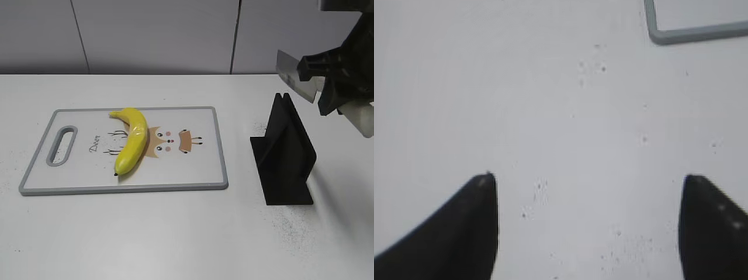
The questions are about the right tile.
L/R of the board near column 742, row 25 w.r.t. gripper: right
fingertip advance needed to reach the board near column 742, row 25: 28.9 centimeters
